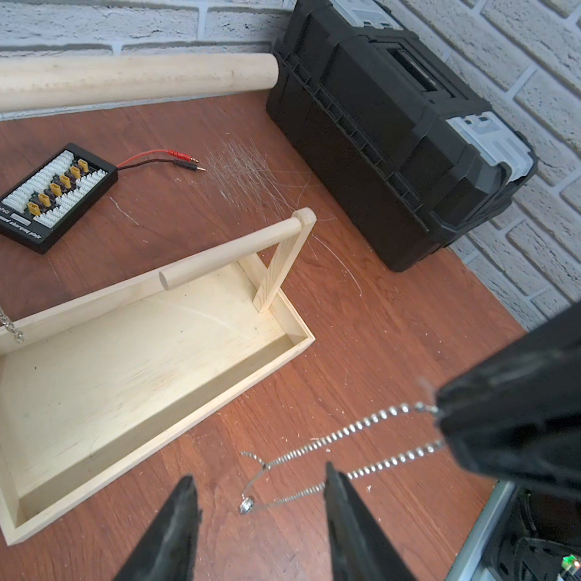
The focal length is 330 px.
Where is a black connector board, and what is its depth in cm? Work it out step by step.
Location: (42, 206)
Opposite edges: (8, 237), (91, 154)
Apparent span = √((91 − 8)² + (237 − 154)²) = 117 px
Actual span ≈ 14.1 cm
Depth = focal length × actual span ÷ apparent span = 330 × 14.1 ÷ 117 = 39.8 cm
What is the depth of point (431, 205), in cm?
42.3
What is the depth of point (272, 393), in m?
0.36
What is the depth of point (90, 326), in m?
0.34
